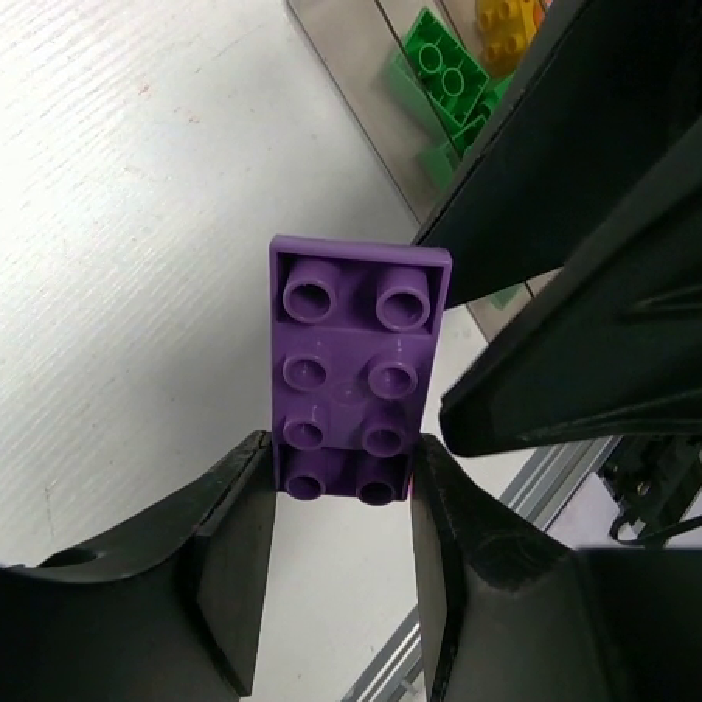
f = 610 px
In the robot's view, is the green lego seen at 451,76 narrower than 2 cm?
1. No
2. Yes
1
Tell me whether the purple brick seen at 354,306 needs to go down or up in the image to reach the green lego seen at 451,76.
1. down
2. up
2
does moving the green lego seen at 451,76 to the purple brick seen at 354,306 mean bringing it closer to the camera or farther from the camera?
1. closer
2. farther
1
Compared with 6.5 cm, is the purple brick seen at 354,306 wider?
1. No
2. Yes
1
